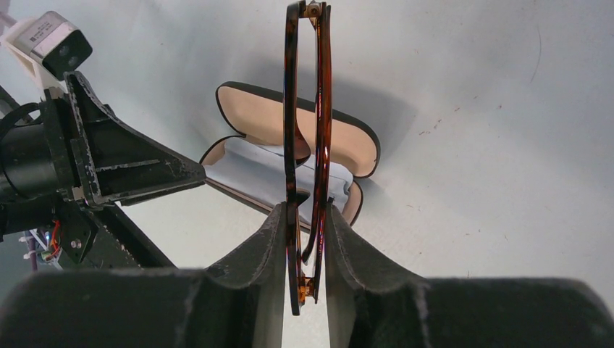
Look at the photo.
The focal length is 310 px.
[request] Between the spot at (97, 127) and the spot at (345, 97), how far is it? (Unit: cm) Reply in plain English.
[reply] The distance from the spot at (345, 97) to the spot at (97, 127) is 20.0 centimeters.
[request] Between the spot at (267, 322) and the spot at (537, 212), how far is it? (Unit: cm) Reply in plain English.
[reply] The distance from the spot at (537, 212) to the spot at (267, 322) is 24.2 centimeters.
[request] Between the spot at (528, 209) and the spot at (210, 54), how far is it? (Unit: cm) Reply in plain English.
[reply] The distance from the spot at (210, 54) to the spot at (528, 209) is 32.9 centimeters.
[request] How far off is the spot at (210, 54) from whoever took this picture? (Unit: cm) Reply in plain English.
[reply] In camera coordinates, the spot at (210, 54) has a depth of 33.5 centimeters.
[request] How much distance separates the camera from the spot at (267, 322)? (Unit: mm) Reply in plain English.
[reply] The z-distance from the camera to the spot at (267, 322) is 61 millimeters.
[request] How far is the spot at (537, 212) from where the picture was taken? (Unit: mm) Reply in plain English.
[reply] The spot at (537, 212) sits 227 millimeters from the camera.
